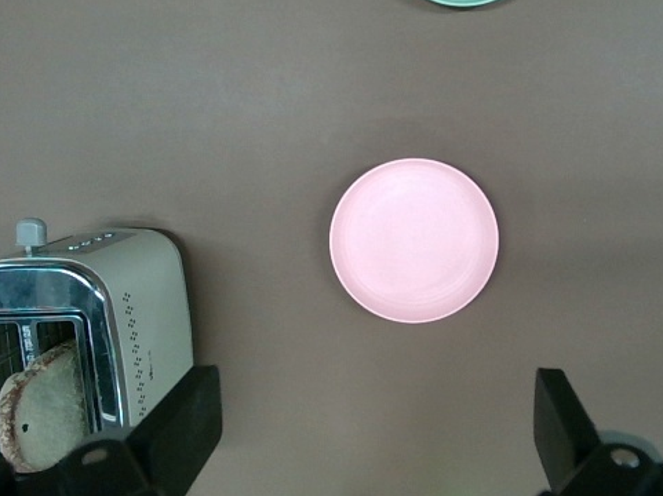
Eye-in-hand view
**Question:** Measure the width of the pink plate at 414,241 from the image. In cm, please. A rough figure will do.
**Answer:** 20 centimeters

